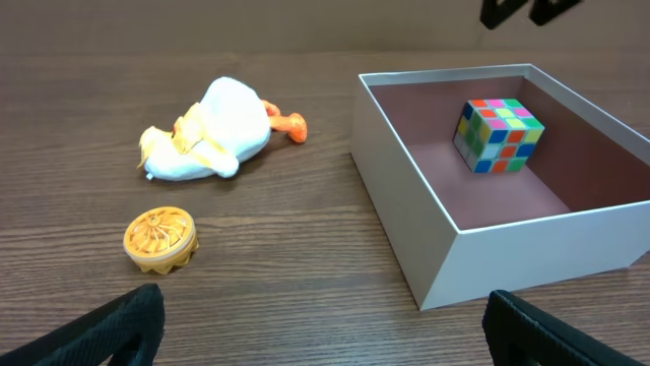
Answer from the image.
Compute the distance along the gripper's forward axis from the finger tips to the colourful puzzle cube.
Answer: 23.6 centimeters
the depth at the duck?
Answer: 30.2 centimeters
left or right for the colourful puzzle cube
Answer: Right
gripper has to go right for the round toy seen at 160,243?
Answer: No
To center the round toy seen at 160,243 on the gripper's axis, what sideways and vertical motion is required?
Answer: Left: 12.3 centimeters; down: 7.5 centimeters
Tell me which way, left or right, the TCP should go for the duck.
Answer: Left
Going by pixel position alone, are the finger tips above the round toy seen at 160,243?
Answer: No
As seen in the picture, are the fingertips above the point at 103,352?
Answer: Yes
